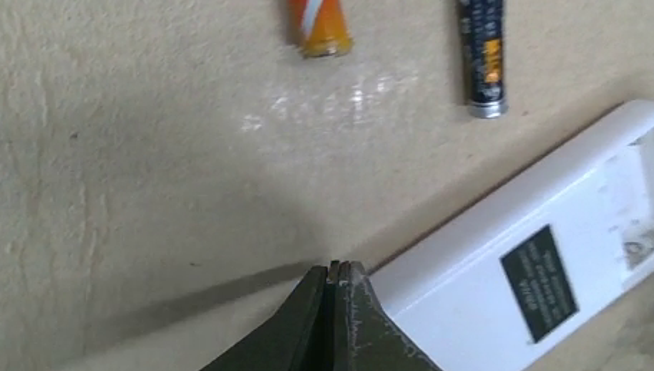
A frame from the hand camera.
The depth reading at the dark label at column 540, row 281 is seventeen centimetres.
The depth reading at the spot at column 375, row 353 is nine centimetres.
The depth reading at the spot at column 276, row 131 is fourteen centimetres.
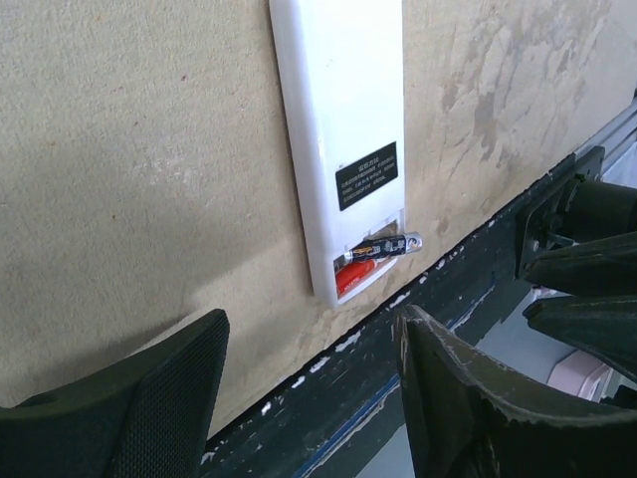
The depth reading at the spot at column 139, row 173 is thirteen centimetres.
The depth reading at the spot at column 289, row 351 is twenty centimetres.
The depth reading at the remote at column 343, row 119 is fifteen centimetres.
